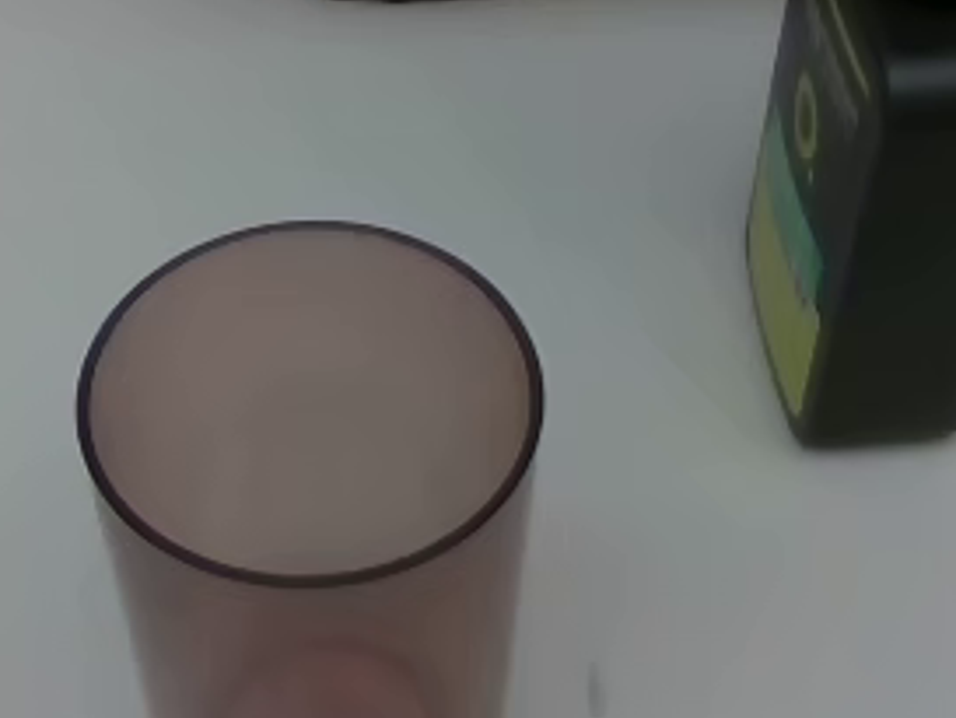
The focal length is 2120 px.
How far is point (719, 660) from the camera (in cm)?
41.3
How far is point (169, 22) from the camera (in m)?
0.516
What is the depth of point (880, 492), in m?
0.436
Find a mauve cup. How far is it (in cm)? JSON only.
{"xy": [309, 397], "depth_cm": 36.2}
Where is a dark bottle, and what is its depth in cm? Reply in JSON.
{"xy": [933, 40], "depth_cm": 35.7}
